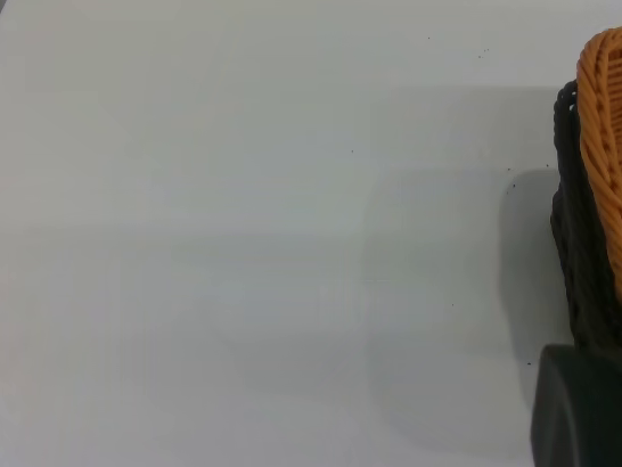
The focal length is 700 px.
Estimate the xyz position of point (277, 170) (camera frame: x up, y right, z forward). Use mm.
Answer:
(47, -25, 514)

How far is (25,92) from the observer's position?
21.85 inches

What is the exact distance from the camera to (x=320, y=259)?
472 millimetres

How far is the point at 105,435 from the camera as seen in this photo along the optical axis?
0.41m

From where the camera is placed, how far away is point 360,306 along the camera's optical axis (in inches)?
17.82

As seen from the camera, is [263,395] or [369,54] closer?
[263,395]

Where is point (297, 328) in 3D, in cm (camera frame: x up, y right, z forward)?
(-6.1, -0.8, 44.4)

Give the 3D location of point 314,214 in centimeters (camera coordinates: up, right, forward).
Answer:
(1.3, 0.3, 49.2)

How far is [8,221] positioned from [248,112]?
0.624ft

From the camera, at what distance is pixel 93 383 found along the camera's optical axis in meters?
0.42

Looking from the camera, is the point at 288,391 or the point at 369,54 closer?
the point at 288,391

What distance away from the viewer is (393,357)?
0.43 m

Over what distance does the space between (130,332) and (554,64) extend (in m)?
0.39

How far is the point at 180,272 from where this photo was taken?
46.6 centimetres

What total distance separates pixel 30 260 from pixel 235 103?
192mm

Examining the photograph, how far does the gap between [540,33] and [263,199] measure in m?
0.29

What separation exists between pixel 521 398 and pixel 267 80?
1.023 feet

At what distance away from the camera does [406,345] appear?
438 millimetres

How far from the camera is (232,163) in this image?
20.39 inches

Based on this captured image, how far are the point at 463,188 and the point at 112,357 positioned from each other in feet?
0.87
